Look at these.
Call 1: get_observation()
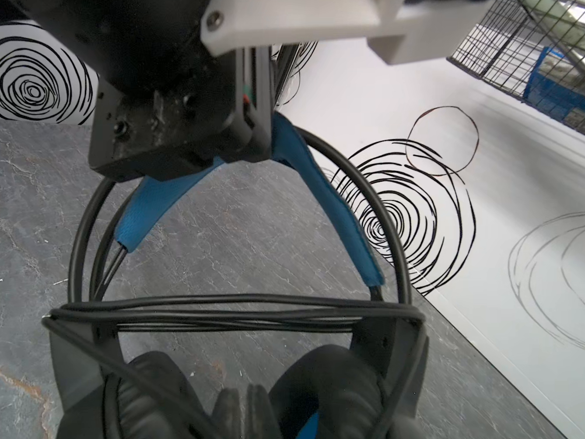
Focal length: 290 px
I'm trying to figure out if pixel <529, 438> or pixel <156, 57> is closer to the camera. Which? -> I'd say pixel <156, 57>.
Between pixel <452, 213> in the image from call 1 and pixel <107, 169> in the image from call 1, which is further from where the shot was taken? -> Pixel <452, 213> in the image from call 1 is more distant.
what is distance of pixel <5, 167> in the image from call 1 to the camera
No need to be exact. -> Its depth is about 34 cm.
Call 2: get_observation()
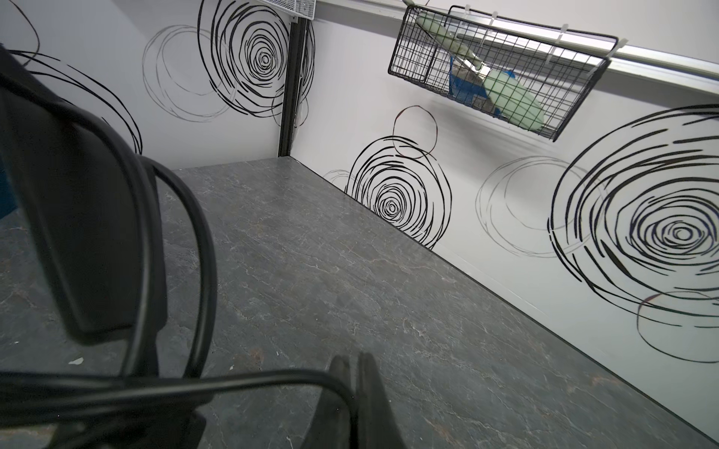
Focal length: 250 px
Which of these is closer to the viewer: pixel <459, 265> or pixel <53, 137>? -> That's pixel <53, 137>.
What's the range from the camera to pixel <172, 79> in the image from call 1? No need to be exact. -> About 10 cm from the camera.
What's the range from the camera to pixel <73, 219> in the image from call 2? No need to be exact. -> Around 8 cm.
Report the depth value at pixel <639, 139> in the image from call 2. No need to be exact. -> 39 cm.
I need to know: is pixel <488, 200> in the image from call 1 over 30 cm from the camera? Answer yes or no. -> yes
